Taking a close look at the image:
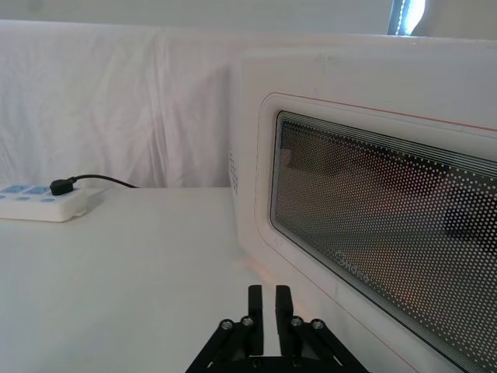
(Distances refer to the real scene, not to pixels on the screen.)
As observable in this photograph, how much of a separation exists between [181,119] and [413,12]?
716 millimetres

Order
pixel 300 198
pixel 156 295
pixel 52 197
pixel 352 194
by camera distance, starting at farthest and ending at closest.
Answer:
1. pixel 52 197
2. pixel 156 295
3. pixel 300 198
4. pixel 352 194

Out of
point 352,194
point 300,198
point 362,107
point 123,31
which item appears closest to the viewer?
point 362,107

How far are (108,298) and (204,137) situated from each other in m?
0.404

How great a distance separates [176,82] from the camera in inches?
24.09

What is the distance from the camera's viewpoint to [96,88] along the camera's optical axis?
0.596 meters

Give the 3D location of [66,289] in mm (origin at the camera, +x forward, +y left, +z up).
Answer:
(337, 203, -114)

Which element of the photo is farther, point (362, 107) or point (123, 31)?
point (123, 31)

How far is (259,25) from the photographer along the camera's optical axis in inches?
32.13

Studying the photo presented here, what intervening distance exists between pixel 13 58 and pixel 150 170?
12.52 inches

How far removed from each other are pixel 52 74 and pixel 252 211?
50.3 cm

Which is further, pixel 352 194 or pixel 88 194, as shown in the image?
pixel 88 194

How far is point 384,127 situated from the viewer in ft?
0.625

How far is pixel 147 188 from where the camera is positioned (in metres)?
0.614

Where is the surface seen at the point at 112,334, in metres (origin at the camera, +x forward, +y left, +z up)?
(0.282, 0.128, -0.137)

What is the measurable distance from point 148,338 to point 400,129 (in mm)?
269

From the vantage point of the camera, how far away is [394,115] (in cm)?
18.3

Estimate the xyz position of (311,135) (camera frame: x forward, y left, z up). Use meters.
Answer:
(0.252, -0.050, 0.041)

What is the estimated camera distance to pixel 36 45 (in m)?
0.561

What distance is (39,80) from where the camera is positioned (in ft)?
1.905

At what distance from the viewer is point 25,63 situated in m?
0.569

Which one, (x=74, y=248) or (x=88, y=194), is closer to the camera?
(x=74, y=248)

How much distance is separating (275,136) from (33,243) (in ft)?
1.212
